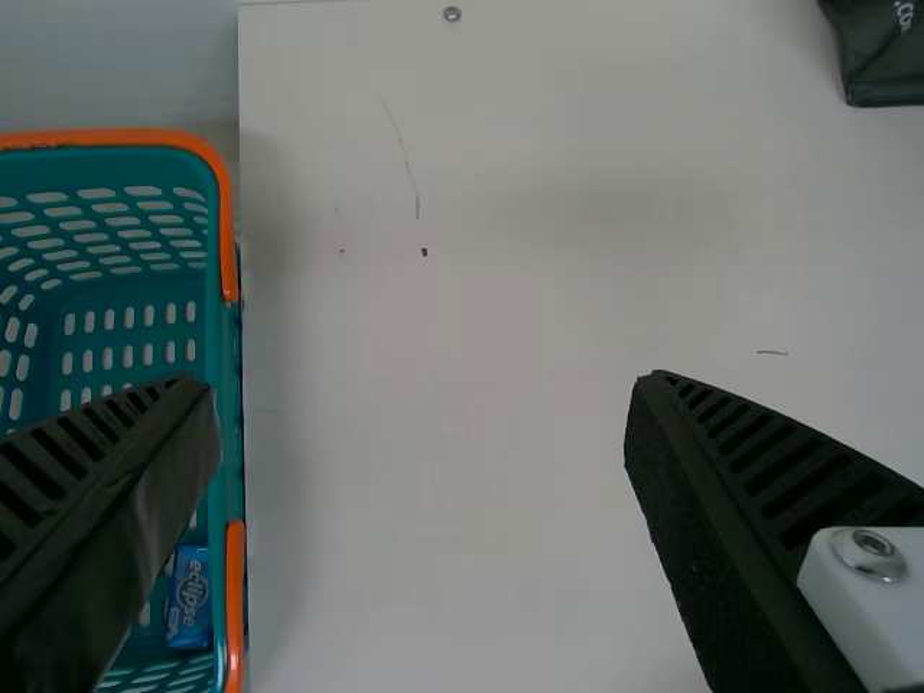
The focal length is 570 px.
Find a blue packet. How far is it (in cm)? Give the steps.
Location: (189, 599)
Edge pixels: (189, 545), (189, 648)
Size in the image = 648 - 545 = 103 px
Physical size ≈ 7.7 cm
Depth = focal length * physical size / size in the image = 570 * 7.7 / 103 = 42.6 cm
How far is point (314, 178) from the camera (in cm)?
41.3
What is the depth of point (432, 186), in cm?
41.6
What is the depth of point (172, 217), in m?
0.437
